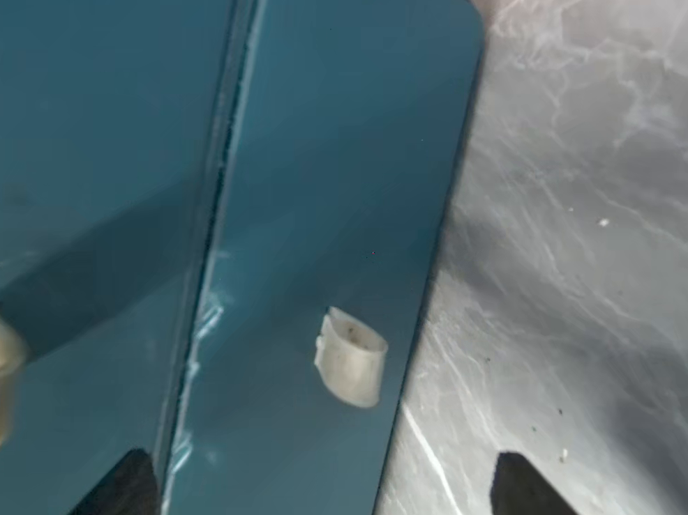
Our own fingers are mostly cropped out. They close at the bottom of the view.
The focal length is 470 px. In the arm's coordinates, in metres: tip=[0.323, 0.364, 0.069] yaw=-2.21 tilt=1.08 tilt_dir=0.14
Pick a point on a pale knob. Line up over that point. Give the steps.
Pale knob: pixel (350, 357)
Spot straight below the gripper: (488, 443)
Error right in the image ~ -0.003 m
Error up in the image ~ 0.021 m
Image right, in the arm's axes = (cos(yaw), sin(yaw)) = (cos(-2.21), sin(-2.21)) = (-0.597, -0.803)
Image up, in the arm's axes = (-sin(yaw), cos(yaw)) = (0.803, -0.597)
Move = error right * image right + error up * image up = -0.003 * (-0.597, -0.803) + 0.021 * (0.803, -0.597) = (0.019, -0.010) m
Target = tip + move = (0.323, 0.364) + (0.019, -0.010) = (0.342, 0.354) m
Length of the move = sqrt(0.019**2 + (-0.010)**2) = 0.021 m
Lined up before the move (within 0.02 m)? 0.021 >= 0.02, so no
